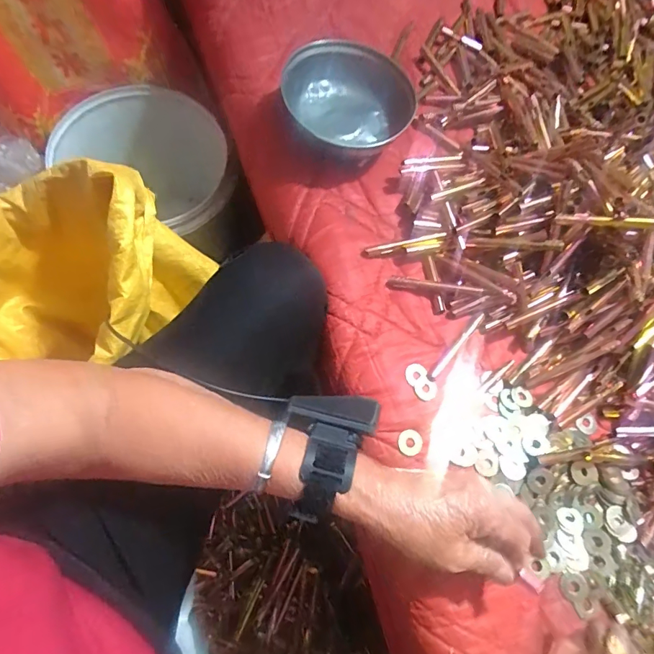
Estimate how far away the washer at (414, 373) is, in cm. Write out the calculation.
Endpoints: (414, 363), (414, 386)
Actual size: about 2.2 cm
Size in the image = 386 - 363 = 23 px
Focal length: about 430 px
Depth = focal length * actual size / size in the image = 430 * 2.2 / 23 = 41.1 cm
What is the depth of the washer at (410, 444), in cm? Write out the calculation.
Endpoints: (410, 429), (410, 457)
Actual size: about 2.5 cm
Size in the image = 457 - 429 = 28 px
Depth = focal length * actual size / size in the image = 430 * 2.5 / 28 = 38.4 cm
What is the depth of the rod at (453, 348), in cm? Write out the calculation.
Endpoints: (482, 313), (429, 379)
Actual size: about 8.3 cm
Size in the image = sqrt((482 - 429)^2 + (379 - 313)^2) = 85 px
Depth = focal length * actual size / size in the image = 430 * 8.3 / 85 = 42.0 cm
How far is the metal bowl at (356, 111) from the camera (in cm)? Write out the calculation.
Endpoints: (282, 101), (416, 101)
Actual size: about 14.7 cm
Size in the image = 416 - 282 = 134 px
Depth = focal length * actual size / size in the image = 430 * 14.7 / 134 = 47.2 cm
